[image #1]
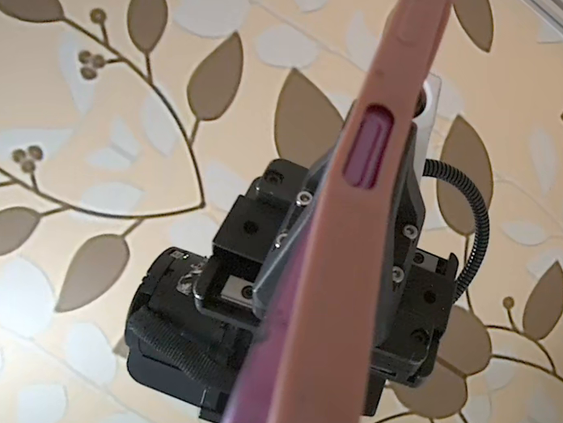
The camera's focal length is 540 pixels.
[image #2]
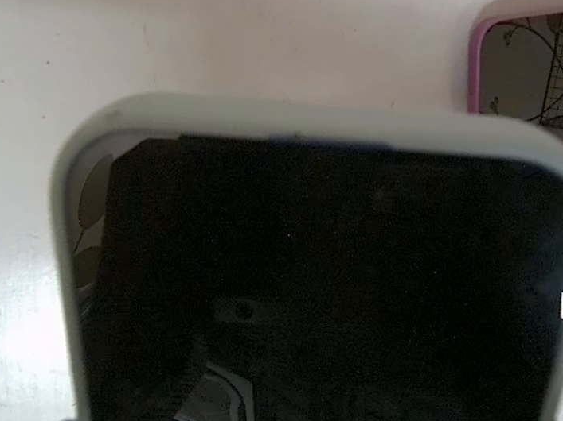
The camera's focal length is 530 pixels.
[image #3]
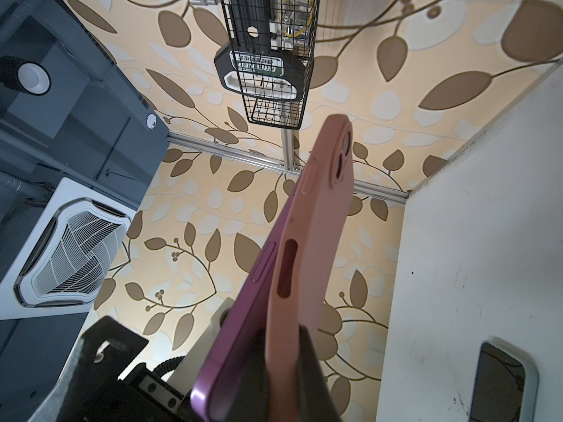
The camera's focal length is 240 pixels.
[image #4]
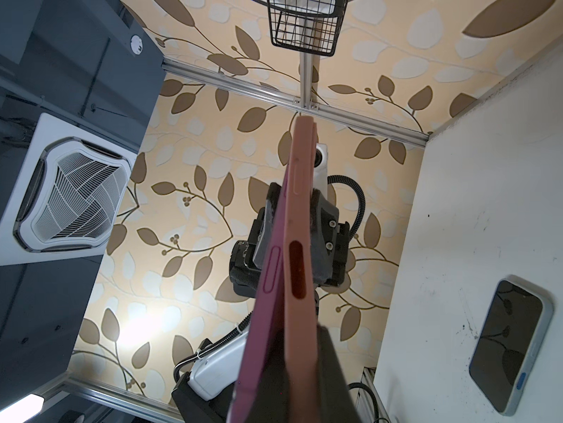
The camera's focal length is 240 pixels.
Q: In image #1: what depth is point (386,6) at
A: Around 74.0 centimetres.
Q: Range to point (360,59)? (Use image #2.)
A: Around 21.8 centimetres.
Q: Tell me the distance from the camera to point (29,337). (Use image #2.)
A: Around 21.6 centimetres.
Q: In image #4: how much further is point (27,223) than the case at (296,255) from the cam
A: Around 170.0 centimetres.
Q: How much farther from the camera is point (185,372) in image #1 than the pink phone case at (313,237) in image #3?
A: 23.5 centimetres.
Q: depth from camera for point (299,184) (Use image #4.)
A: Around 11.0 centimetres.
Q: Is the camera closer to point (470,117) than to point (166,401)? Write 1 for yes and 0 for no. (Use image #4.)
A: 1
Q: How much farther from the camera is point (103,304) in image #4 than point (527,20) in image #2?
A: 61.5 centimetres.
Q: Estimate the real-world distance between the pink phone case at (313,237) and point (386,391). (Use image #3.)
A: Around 68.3 centimetres.
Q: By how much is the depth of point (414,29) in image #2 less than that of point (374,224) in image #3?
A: 59.9 centimetres.
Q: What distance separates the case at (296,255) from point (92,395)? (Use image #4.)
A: Around 106.8 centimetres.
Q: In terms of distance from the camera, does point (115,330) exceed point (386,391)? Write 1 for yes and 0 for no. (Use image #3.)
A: 0
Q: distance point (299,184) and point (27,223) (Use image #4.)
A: Around 244.1 centimetres.
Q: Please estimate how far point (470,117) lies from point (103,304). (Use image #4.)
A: Around 118.6 centimetres.
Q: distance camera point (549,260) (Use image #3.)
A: Around 27.1 centimetres.
